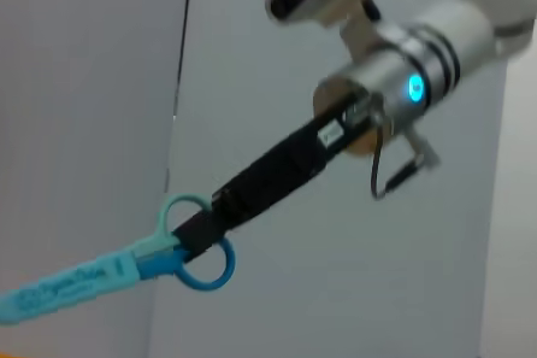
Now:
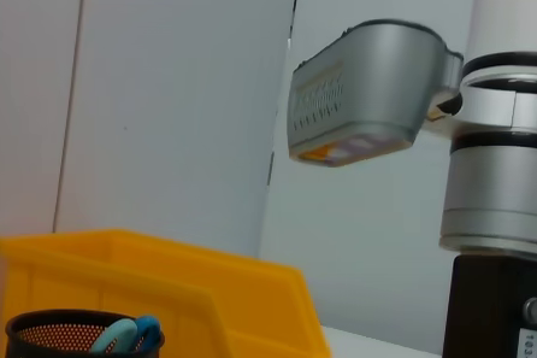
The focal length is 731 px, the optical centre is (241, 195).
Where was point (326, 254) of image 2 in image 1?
[220, 349]
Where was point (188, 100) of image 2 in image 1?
[64, 196]
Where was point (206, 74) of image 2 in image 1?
[84, 166]
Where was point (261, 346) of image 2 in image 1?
out of view
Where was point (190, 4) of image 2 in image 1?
[64, 94]
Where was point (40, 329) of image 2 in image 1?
out of view
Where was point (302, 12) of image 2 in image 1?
[186, 97]
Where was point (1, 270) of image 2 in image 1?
out of view
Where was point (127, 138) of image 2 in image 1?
out of view
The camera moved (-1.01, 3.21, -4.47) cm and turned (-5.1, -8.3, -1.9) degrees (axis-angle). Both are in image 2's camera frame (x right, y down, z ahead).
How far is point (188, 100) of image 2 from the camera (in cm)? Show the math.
Match in image 1: (64, 196)
Lens distortion: small
With the camera's turn undone = (64, 196) rotated by (5.1, 8.3, 1.9) degrees = (174, 127)
Parallax in y = 127 - 100 = 27 px
Pixels from centre = 127 - 195 = -68 px
Depth = (focal length * move down - pixels from centre * move ahead) / parallax = (731 * 3.21 - (-68) * (-4.47)) / 27 = (2346.51 - 303.96) / 27 = 2042.55 / 27 = 75.6 cm
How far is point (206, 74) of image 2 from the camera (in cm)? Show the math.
Match in image 1: (84, 166)
Lens distortion: small
With the camera's turn undone = (84, 166) rotated by (5.1, 8.3, 1.9) degrees = (194, 98)
Parallax in y = 98 - 74 = 24 px
Pixels from centre = 98 - 195 = -97 px
Depth = (focal length * move down - pixels from centre * move ahead) / parallax = (731 * 3.21 - (-97) * (-4.47)) / 24 = (2346.51 - 433.59) / 24 = 1912.92 / 24 = 79.7 cm
